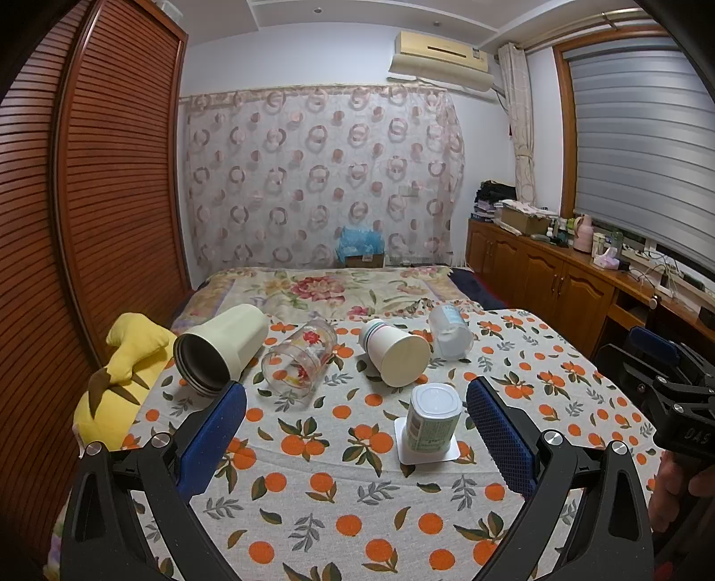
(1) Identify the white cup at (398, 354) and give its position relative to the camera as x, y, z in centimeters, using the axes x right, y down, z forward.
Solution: (4.8, 5.8, 31.3)
